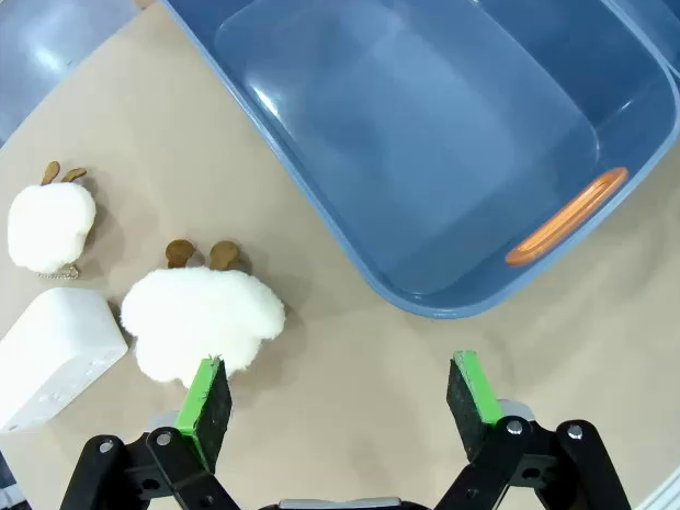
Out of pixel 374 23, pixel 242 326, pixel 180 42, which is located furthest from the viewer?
pixel 180 42

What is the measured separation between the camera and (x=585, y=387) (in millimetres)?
221

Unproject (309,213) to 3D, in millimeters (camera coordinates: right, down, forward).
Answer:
(-19, -27, 254)

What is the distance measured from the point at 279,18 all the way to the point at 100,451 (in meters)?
0.299

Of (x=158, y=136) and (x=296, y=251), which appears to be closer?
(x=296, y=251)

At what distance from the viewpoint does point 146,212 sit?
0.268m

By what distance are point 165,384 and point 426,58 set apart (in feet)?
0.964

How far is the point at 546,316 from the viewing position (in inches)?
9.08

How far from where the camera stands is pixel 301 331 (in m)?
0.246

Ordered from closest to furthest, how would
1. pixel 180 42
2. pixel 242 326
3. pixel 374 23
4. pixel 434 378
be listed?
pixel 242 326, pixel 434 378, pixel 374 23, pixel 180 42

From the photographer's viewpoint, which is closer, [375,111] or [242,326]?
[242,326]

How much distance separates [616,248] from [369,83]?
0.680 feet

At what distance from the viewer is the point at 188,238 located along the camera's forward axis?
26.2 centimetres

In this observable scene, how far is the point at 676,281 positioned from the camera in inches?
8.69

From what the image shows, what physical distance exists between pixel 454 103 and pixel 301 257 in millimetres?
145

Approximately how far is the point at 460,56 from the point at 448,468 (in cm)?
28.2

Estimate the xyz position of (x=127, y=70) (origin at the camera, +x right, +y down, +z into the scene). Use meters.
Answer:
(-0.186, -0.162, 0.288)

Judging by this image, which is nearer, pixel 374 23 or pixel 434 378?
pixel 434 378

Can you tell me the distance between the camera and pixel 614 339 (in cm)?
22.3

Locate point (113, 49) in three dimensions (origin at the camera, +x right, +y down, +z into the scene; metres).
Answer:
(-0.212, -0.192, 0.295)

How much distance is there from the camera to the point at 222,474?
23.9 centimetres

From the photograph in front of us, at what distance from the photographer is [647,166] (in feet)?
0.461

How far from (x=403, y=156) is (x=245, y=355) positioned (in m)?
0.156
